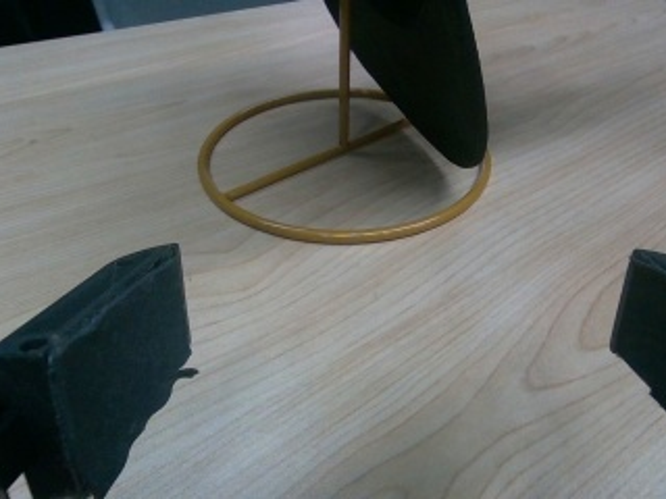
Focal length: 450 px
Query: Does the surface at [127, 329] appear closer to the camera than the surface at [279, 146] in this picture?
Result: Yes
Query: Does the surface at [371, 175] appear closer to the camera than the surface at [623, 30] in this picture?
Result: Yes
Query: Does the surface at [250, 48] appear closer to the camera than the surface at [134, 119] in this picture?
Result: No
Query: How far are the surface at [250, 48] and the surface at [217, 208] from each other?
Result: roughly 23.6 centimetres
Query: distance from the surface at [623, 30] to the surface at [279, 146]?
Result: Roughly 39.2 centimetres.
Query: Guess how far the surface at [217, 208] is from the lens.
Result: Roughly 22.1 centimetres.
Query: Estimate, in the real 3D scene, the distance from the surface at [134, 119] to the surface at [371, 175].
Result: About 16.6 centimetres, straight-line.
